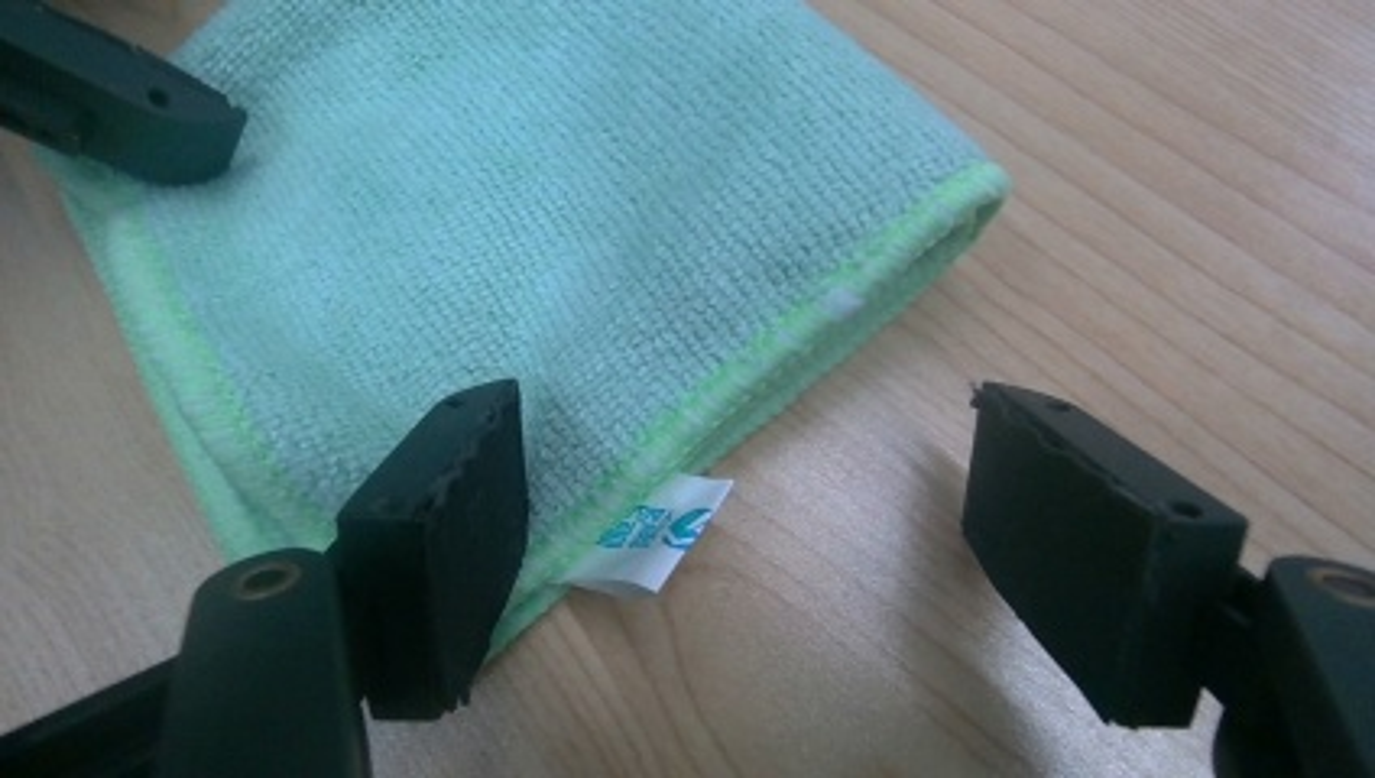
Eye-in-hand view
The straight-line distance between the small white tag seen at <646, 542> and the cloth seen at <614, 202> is two inches.
